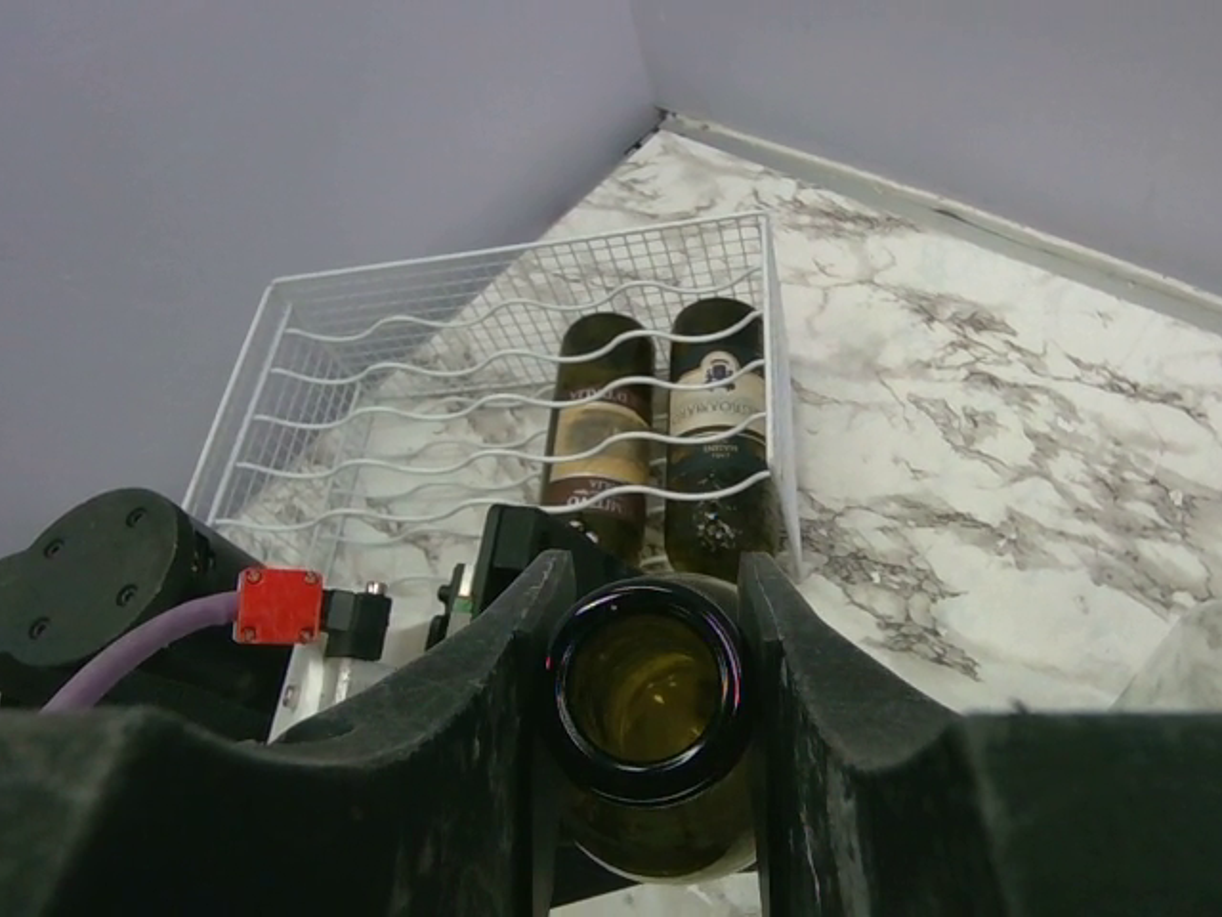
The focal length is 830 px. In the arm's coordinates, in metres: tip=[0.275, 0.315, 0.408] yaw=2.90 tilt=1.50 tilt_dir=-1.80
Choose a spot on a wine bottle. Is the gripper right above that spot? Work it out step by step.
Wine bottle: pixel (617, 411)
Where the gripper would land: (822, 900)
Gap right in the image ≈ -0.106 m
Gap up in the image ≈ 0.293 m
Image right, in the arm's axes = (cos(yaw), sin(yaw)) = (cos(2.90), sin(2.90)) = (-0.971, 0.239)
Image up, in the arm's axes = (-sin(yaw), cos(yaw)) = (-0.239, -0.971)
Move = gap right × image right + gap up × image up = -0.106 × (-0.971, 0.239) + 0.293 × (-0.239, -0.971) = (0.033, -0.310) m
Target = tip + move = (0.275, 0.315) + (0.033, -0.310) = (0.308, 0.005) m
Distance to move = √(0.033² + (-0.310)²) = 0.312 m
Lined up (within 0.02 m)? 0.312 ≥ 0.02, so no
